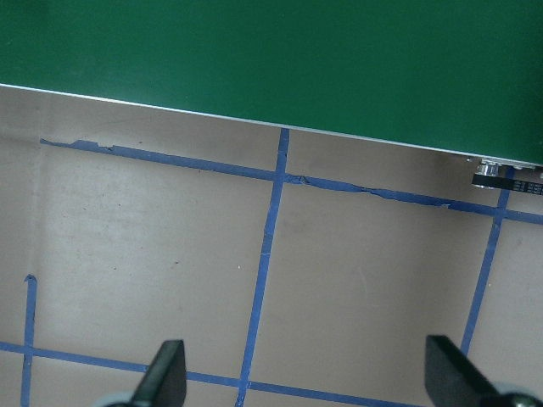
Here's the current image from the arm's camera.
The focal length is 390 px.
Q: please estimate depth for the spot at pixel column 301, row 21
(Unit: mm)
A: Looks like 326 mm.
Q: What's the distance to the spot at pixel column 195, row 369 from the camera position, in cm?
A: The spot at pixel column 195, row 369 sits about 45.0 cm away.
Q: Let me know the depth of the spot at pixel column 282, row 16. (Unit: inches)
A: Depth: 12.8 in.
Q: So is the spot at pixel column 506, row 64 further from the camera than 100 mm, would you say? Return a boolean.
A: true
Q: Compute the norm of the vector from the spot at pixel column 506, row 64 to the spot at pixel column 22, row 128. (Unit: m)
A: 0.465 m or so.
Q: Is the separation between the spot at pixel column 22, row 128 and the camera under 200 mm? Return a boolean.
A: false
